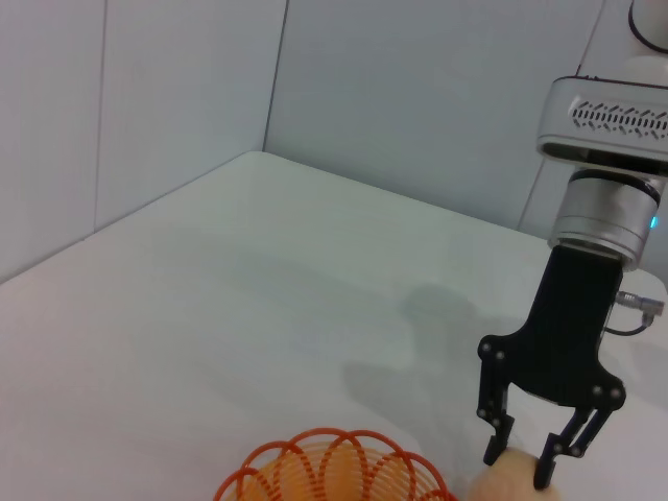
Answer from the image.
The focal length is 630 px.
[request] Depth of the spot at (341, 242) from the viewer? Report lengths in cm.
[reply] Depth: 73.2 cm.
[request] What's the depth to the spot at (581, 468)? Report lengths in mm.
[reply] 479 mm, roughly.
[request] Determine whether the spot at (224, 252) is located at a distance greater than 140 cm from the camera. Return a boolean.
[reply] false
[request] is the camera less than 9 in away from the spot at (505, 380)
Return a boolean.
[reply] false
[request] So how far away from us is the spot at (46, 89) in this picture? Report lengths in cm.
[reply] I'd estimate 48.1 cm.
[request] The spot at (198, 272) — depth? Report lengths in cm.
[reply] It's 60.2 cm away.
